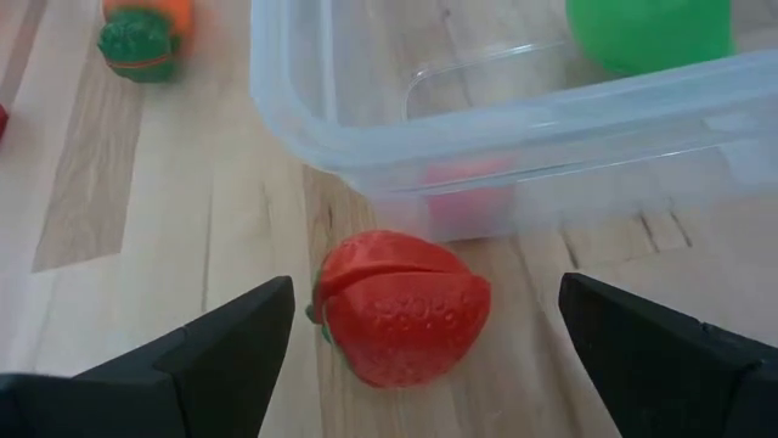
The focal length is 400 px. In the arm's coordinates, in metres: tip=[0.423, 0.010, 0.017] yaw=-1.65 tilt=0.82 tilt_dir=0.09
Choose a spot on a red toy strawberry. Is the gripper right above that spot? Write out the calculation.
Red toy strawberry: at (401, 309)
Where the gripper would land: (428, 289)
Gap right in the picture ≈ -0.006 m
Gap up in the picture ≈ -0.008 m
Picture right, in the arm's axes = (cos(yaw), sin(yaw)) = (cos(-1.65), sin(-1.65)) = (-0.079, -0.997)
Picture up, in the arm's axes = (-sin(yaw), cos(yaw)) = (0.997, -0.079)
Move = gap right × picture right + gap up × picture up = -0.006 × (-0.079, -0.997) + (-0.008) × (0.997, -0.079) = (-0.008, 0.007) m
New position = tip + move = (0.423, 0.010) + (-0.008, 0.007) = (0.415, 0.017) m
Length of the move = √((-0.008)² + 0.007²) = 0.011 m
Lined up (within 0.02 m)? 0.011 < 0.02, so yes
